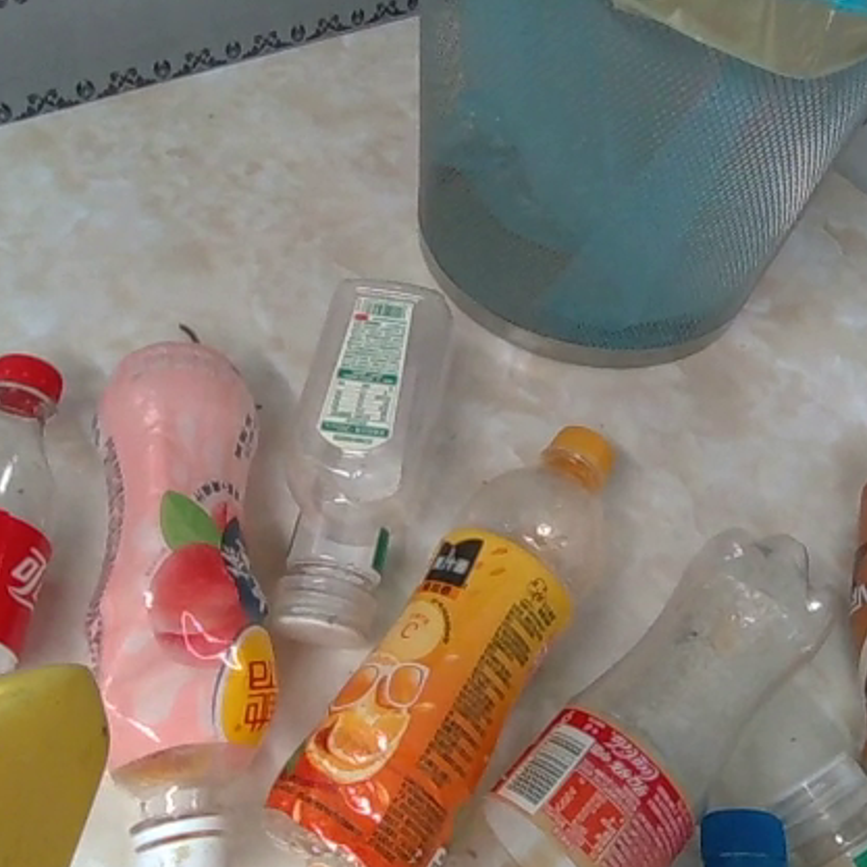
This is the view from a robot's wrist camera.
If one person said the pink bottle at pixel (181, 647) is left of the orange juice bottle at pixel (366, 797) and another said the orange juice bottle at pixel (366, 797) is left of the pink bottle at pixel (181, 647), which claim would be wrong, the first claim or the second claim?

The second claim

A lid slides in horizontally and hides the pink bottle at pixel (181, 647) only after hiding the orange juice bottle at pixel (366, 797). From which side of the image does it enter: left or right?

Right

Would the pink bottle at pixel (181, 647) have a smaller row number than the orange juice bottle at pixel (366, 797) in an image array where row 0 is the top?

Yes

